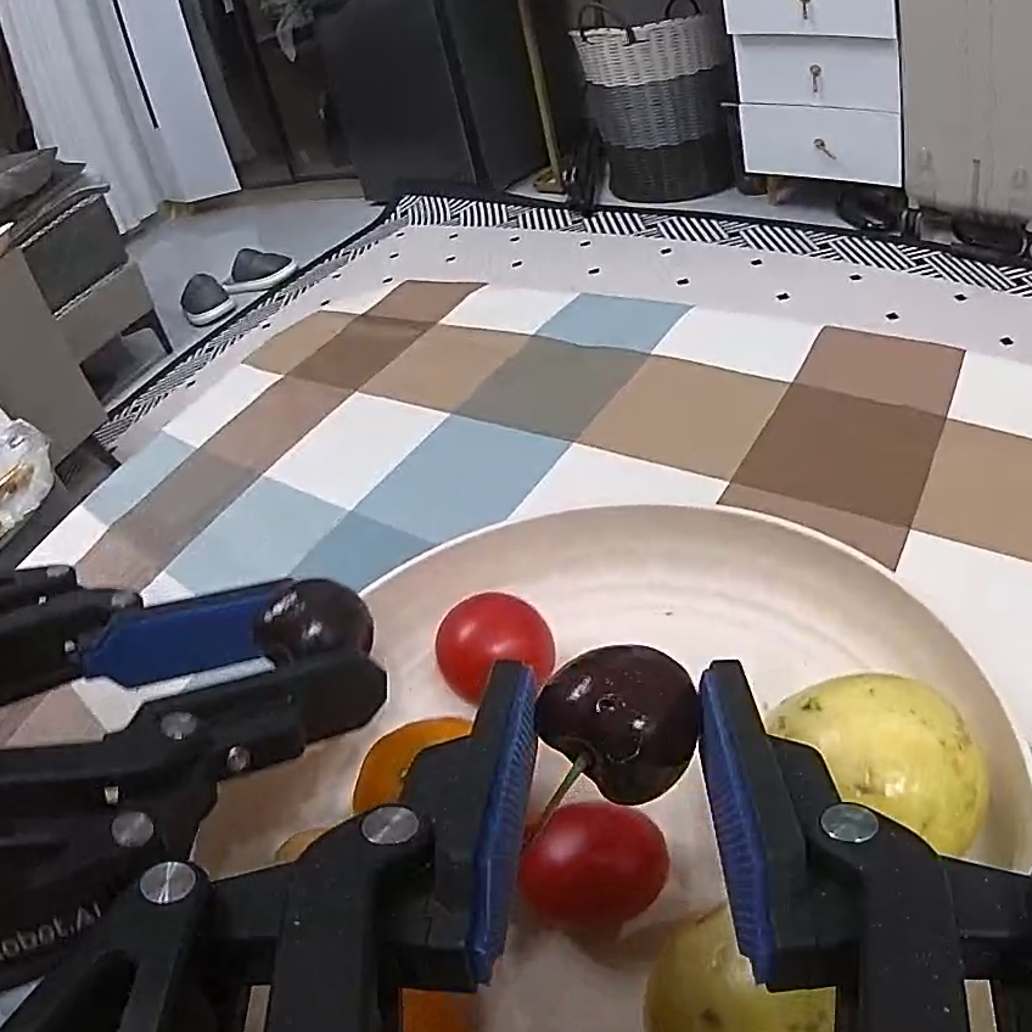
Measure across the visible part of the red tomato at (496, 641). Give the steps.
Actual size ≈ 3.1 cm
Endpoints: (437, 658), (548, 627)
Size in the image = √((548 - 437)² + (658 - 627)²) = 115 px
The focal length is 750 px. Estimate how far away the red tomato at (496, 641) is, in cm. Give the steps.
Depth = focal length × actual size / size in the image = 750 × 3.1 / 115 = 20.2 cm
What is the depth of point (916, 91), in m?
1.206
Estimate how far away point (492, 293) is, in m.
0.399
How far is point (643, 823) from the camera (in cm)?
14.7
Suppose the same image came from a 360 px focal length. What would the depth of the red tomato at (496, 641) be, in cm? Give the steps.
Depth = focal length × actual size / size in the image = 360 × 3.1 / 115 = 9.7 cm
